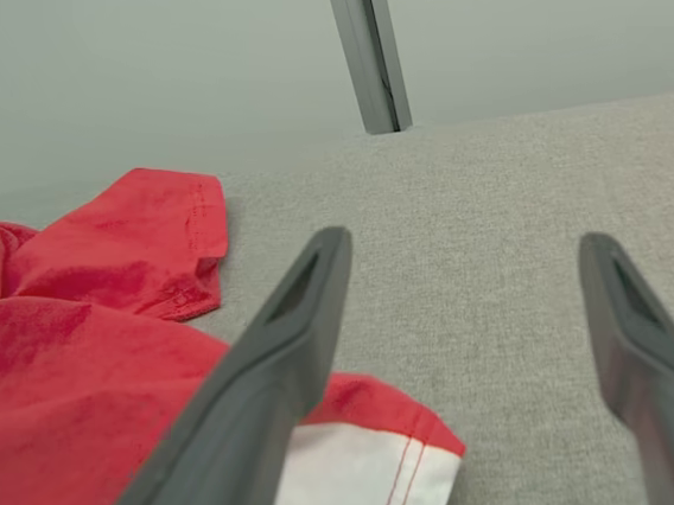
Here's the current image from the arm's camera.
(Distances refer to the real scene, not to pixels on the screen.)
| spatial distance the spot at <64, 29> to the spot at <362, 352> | 0.685 meters |
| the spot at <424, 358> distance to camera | 0.232 meters |
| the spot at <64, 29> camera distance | 0.758 meters |
